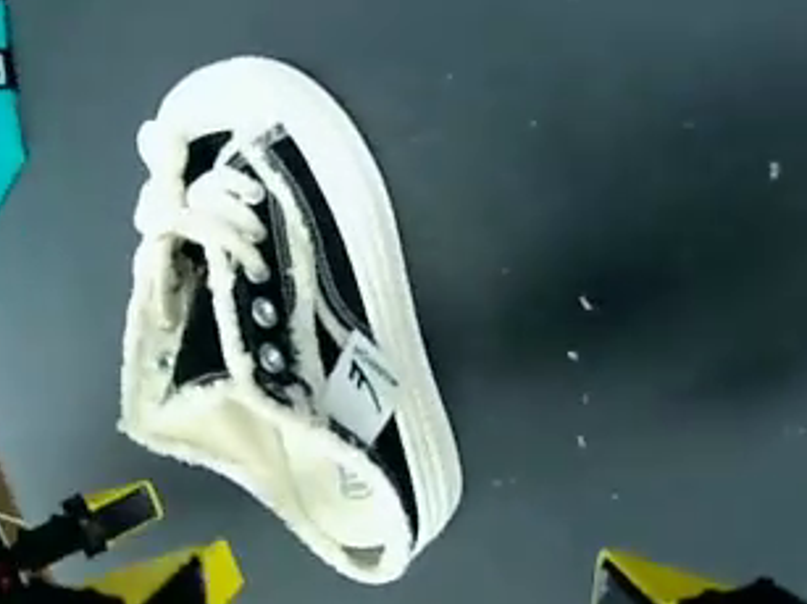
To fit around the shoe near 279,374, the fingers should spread 131 mm.
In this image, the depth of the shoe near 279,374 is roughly 194 mm.
